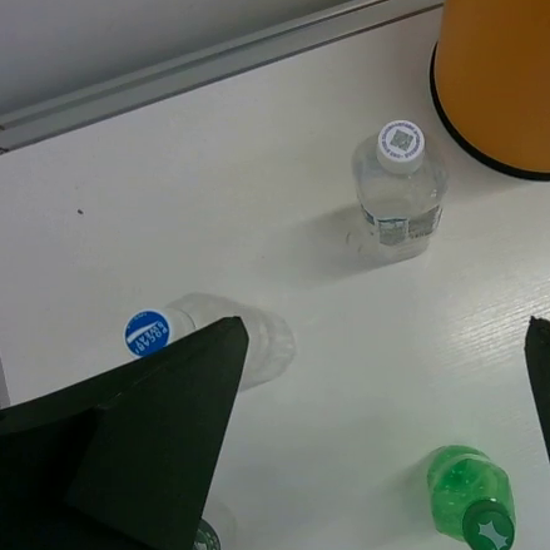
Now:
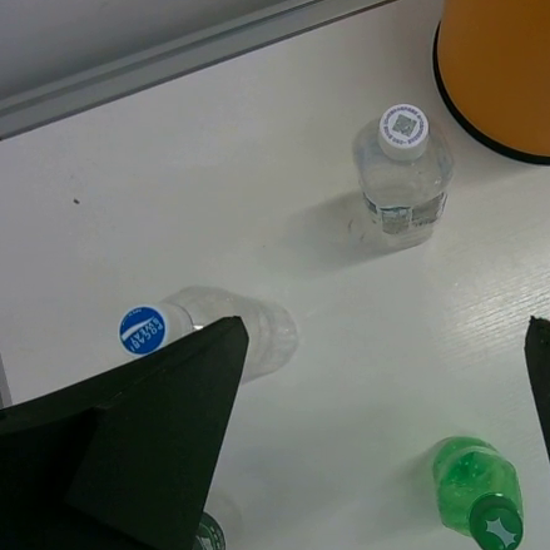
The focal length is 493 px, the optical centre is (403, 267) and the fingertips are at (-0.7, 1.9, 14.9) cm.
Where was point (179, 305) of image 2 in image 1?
[182, 311]
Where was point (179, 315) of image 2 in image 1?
[182, 319]
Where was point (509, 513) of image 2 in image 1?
[501, 516]
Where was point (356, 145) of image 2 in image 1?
[355, 159]
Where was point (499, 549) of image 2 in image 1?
out of view
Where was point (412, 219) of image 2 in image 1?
[409, 231]
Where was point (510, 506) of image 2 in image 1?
[502, 511]
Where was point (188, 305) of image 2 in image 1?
[191, 310]
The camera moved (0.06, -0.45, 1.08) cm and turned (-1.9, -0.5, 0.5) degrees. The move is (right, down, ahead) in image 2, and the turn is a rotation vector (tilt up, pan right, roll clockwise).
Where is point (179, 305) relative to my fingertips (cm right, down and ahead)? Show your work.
Match in image 1: (182, 311)
Lens distortion: small
With the camera's turn undone = (182, 311) rotated by (1.9, 0.5, -0.5) degrees = (188, 296)
Parallax in x = 188 - 179 = 9 px, too small to triangulate
Depth by eye ≈ 27.2 cm
Right of the camera = (x - centre x) · depth / focal length = (179 - 403) · 27.2 / 493 = -12.4 cm
Down from the camera = (y - centre y) · depth / focal length = (305 - 267) · 27.2 / 493 = 2.1 cm
From the fingertips = (right, down, depth) - fingertips = (-12.4, 2.1, 27.2) - (-0.7, 1.9, 14.9) = (-11.7, 0.2, 12.3) cm
Would the fingertips close on that exact spot? no
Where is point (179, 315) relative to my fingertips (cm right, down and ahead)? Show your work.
Match in image 1: (182, 319)
Lens distortion: small, but the shift is too small to rely on once the turn is undone
Depth by eye ≈ 26.4 cm
Right of the camera = (x - centre x) · depth / focal length = (179 - 403) · 26.4 / 493 = -12.0 cm
Down from the camera = (y - centre y) · depth / focal length = (315 - 267) · 26.4 / 493 = 2.6 cm
From the fingertips = (right, down, depth) - fingertips = (-12.0, 2.6, 26.4) - (-0.7, 1.9, 14.9) = (-11.3, 0.7, 11.5) cm
Would the fingertips close on that exact spot? no
